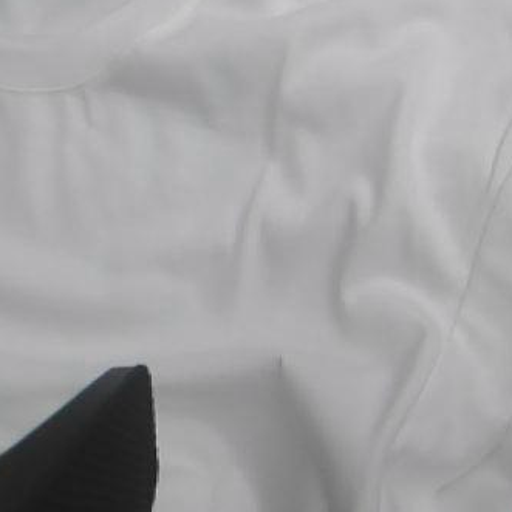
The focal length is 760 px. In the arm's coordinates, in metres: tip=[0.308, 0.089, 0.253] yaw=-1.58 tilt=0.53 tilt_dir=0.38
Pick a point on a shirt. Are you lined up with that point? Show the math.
Shirt: pixel (226, 163)
Where the gripper would land: (426, 362)
Error right in the picture ≈ -0.082 m
Error up in the picture ≈ 0.077 m
Picture right, in the arm's axes = (cos(yaw), sin(yaw)) = (cos(-1.58), sin(-1.58)) = (-0.009, -1.000)
Picture up, in the arm's axes = (-sin(yaw), cos(yaw)) = (1.000, -0.009)
Move = error right × picture right + error up × picture up = -0.082 × (-0.009, -1.000) + 0.077 × (1.000, -0.009) = (0.078, 0.081) m
Target = tip + move = (0.308, 0.089) + (0.078, 0.081) = (0.386, 0.170) m
Length of the move = √(0.078² + 0.081²) = 0.112 m
Lined up (within 0.02 m)? 0.112 ≥ 0.02, so no
